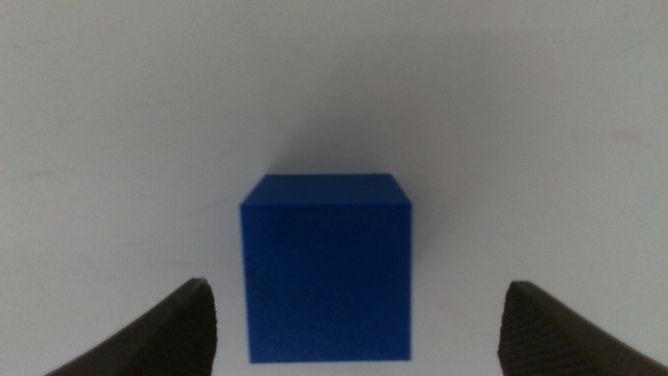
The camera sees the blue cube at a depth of 13.9 centimeters.
